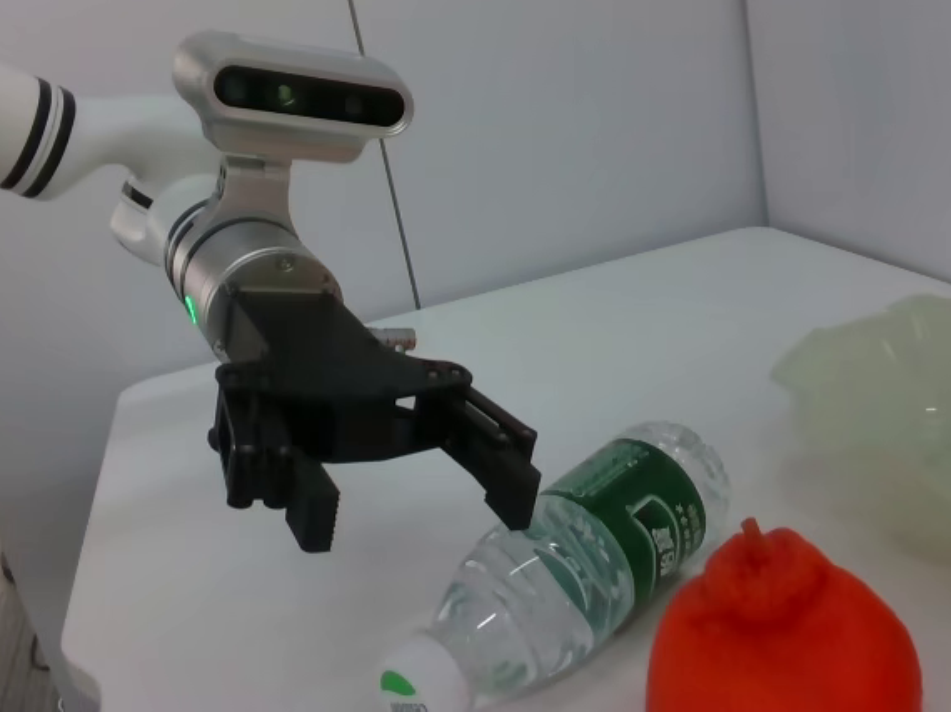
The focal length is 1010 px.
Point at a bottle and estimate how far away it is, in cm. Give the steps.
Position in the image: (586, 554)
Endpoints: (497, 526), (606, 640)
Apparent size = √((606 - 497)² + (640 - 526)²) = 158 px
Physical size ≈ 6.0 cm
Distance from the camera = focal length × physical size / apparent size = 1010 × 6.0 / 158 = 38.4 cm
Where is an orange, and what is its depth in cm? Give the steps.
Position in the image: (786, 629)
Endpoints: (664, 615), (895, 615)
Apparent size = 895 - 664 = 231 px
Physical size ≈ 7.3 cm
Distance from the camera = focal length × physical size / apparent size = 1010 × 7.3 / 231 = 31.9 cm
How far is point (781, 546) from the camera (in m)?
0.331
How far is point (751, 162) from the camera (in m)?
0.963
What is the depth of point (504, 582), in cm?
37.3
